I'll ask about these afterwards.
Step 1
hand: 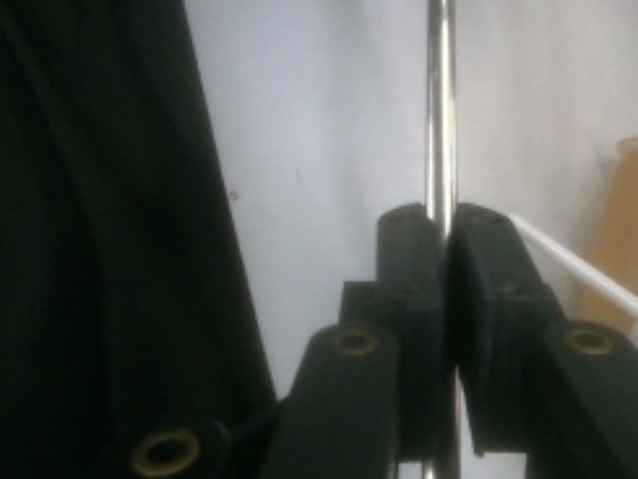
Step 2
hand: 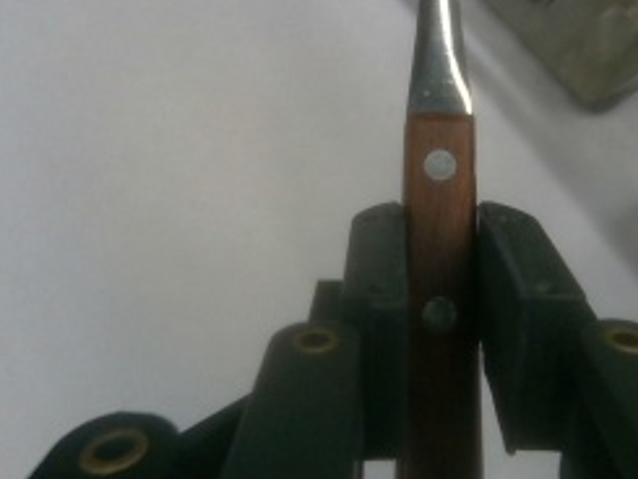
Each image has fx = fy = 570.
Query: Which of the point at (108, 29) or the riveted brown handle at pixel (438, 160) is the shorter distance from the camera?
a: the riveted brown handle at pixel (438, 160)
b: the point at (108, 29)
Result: a
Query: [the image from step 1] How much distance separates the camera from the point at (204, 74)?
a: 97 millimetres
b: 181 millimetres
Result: b
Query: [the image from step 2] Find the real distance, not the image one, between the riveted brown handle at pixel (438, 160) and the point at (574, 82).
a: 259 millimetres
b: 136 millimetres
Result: b
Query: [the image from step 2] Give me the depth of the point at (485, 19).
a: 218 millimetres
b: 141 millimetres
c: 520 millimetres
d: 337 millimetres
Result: a
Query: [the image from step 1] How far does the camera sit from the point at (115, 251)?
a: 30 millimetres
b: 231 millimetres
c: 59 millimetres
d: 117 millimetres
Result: b
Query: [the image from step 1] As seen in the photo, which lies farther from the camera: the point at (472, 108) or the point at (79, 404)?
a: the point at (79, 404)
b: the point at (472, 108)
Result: a
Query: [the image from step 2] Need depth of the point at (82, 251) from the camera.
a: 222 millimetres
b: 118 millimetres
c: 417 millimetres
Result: a
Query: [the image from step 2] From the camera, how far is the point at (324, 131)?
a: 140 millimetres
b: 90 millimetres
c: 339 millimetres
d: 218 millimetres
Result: d
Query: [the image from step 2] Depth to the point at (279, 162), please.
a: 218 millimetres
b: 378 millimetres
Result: a
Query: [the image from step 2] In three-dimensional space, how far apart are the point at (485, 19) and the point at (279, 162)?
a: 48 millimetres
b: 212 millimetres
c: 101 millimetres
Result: c
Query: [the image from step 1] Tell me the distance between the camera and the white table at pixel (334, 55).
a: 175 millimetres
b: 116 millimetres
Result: a
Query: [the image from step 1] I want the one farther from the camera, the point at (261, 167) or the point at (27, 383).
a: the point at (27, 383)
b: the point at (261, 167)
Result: a
